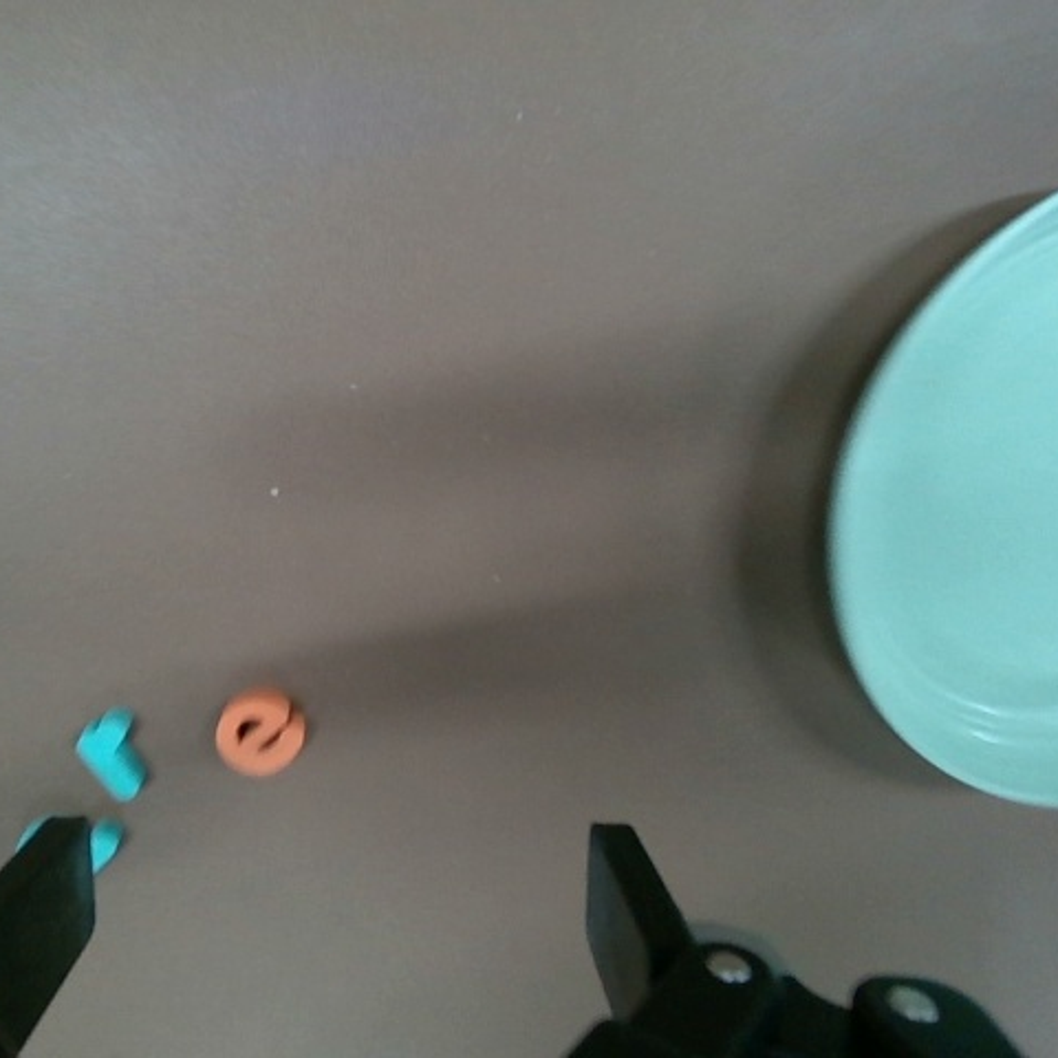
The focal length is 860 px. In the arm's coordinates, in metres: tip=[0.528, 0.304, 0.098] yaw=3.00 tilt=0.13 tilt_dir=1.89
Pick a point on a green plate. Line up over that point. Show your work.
Green plate: pixel (968, 483)
Going straight down, the gripper lands at: (347, 645)
Offset right in the picture ≈ 0.192 m
Offset up in the picture ≈ 0.050 m
Picture right, in the arm's axes = (cos(yaw), sin(yaw)) = (cos(3.00), sin(3.00)) = (-0.990, 0.141)
Picture up, in the arm's axes = (-sin(yaw), cos(yaw)) = (-0.141, -0.990)
Move = offset right * picture right + offset up * picture up = 0.192 * (-0.990, 0.141) + 0.050 * (-0.141, -0.990) = (-0.197, -0.022) m
Goal = tip + move = (0.528, 0.304) + (-0.197, -0.022) = (0.331, 0.282) m
Length of the move = sqrt((-0.197)^2 + (-0.022)^2) = 0.198 m
Lined up before moving (within 0.02 m)? 0.198 >= 0.02, so no
